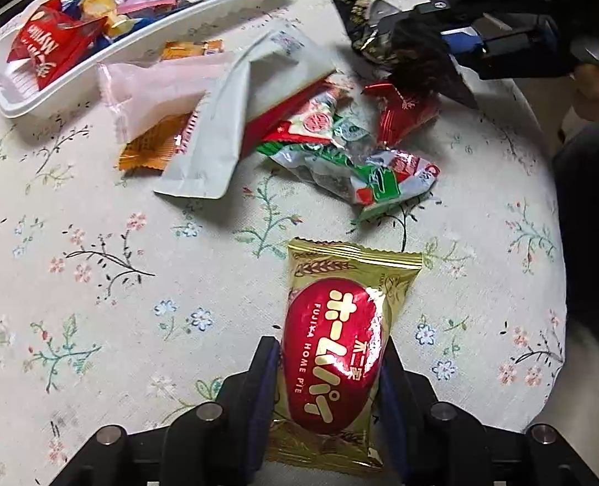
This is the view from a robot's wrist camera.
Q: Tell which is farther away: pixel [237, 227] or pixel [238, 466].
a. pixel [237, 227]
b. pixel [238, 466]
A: a.
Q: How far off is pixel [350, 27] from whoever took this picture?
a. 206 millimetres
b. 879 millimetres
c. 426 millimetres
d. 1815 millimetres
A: a.
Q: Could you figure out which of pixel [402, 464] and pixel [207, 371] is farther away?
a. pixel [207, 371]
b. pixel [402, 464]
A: a.
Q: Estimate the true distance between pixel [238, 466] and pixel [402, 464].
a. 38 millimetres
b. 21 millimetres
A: a.
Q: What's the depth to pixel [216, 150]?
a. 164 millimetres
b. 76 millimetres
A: a.
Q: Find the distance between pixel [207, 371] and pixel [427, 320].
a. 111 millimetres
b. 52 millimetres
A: a.
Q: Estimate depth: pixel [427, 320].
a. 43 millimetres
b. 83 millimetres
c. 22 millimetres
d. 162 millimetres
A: d.
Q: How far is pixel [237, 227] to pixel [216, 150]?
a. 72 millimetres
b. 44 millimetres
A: b.
